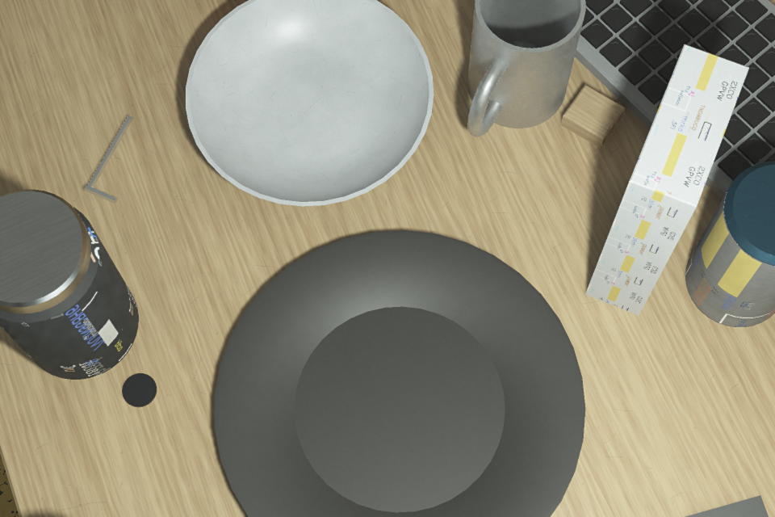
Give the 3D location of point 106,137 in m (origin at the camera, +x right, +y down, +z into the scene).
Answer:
(-0.195, -0.084, 0.918)

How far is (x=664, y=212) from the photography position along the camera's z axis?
0.716 metres

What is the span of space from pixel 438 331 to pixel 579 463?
122mm

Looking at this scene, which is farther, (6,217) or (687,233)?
(687,233)

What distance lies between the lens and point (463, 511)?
0.817 meters

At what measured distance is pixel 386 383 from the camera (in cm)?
85.0

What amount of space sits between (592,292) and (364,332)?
0.495 ft

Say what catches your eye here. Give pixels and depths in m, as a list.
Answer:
- jar [61,287]: 0.726 m
- box [668,178]: 0.701 m

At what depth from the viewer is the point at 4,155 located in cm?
91.4

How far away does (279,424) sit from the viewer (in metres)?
0.838

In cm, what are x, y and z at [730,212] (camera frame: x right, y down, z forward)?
(19.7, -2.7, 76.3)

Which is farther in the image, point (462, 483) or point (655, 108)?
point (655, 108)

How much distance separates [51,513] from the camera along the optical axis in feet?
2.714

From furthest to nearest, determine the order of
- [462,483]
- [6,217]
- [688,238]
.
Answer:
[688,238] → [462,483] → [6,217]

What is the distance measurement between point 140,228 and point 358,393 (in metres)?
0.188

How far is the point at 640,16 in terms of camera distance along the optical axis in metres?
0.930

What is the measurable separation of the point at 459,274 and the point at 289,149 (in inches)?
5.85

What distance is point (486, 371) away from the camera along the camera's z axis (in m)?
0.852
